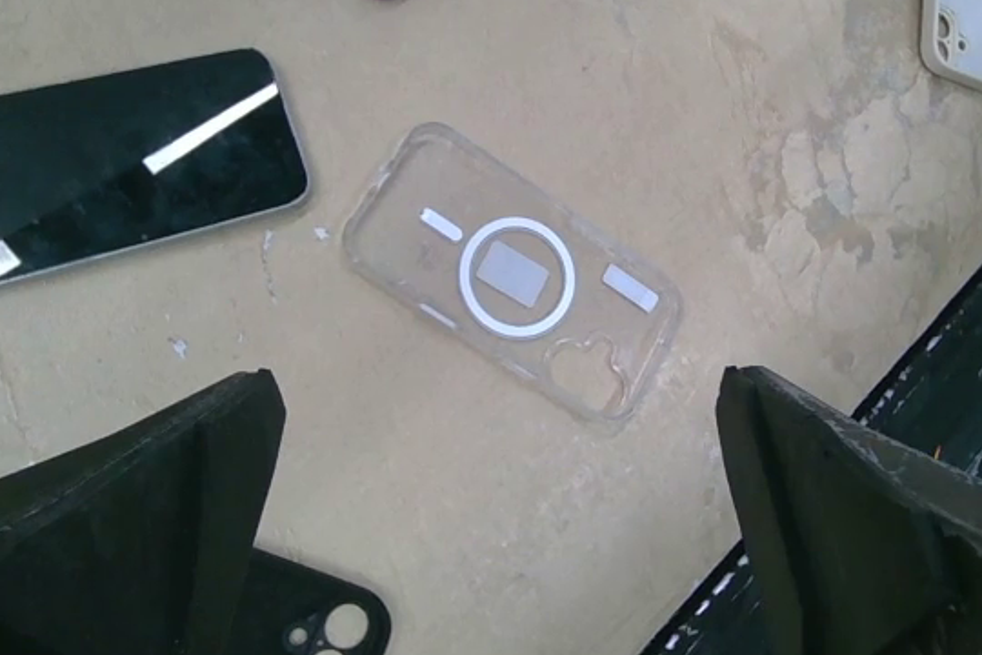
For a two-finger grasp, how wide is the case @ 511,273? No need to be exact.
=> Approximately 3 inches
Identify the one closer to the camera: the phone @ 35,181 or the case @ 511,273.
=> The phone
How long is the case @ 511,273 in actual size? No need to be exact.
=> Approximately 6 inches
